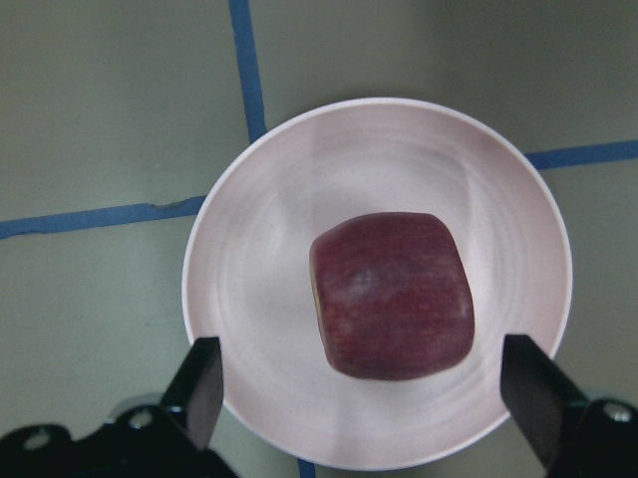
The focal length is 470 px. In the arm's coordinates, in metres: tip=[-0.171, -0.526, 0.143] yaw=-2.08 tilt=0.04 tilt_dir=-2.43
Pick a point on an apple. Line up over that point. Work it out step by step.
Apple: at (393, 293)
Where the gripper would land: (357, 330)
Gap right in the picture ≈ 0.014 m
Gap up in the picture ≈ 0.015 m
Picture right, in the arm's axes = (cos(yaw), sin(yaw)) = (cos(-2.08), sin(-2.08)) = (-0.487, -0.873)
Picture up, in the arm's axes = (-sin(yaw), cos(yaw)) = (0.873, -0.487)
Move = gap right * picture right + gap up * picture up = 0.014 * (-0.487, -0.873) + 0.015 * (0.873, -0.487) = (0.006, -0.020) m
Target = tip + move = (-0.171, -0.526) + (0.006, -0.020) = (-0.165, -0.546) m
Length of the move = sqrt(0.006^2 + (-0.020)^2) = 0.021 m
Lined up before moving (within 0.02 m)? 0.021 >= 0.02, so no
